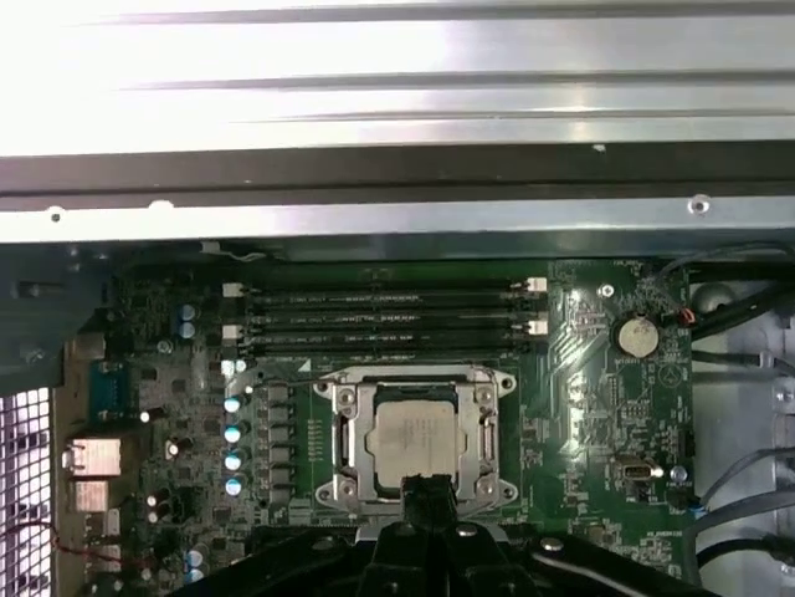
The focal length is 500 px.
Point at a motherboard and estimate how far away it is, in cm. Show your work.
Position in the image: (277, 392)
Opposite edges: (93, 431), (691, 409)
Apparent span = sqrt((691 - 93)**2 + (431 - 409)**2) = 598 px
Real span ~ 29.8 cm
Depth = focal length * real span / apparent span = 500 * 29.8 / 598 = 24.9 cm
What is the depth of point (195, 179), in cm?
10.4
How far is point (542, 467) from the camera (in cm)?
25.1
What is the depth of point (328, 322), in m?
0.251
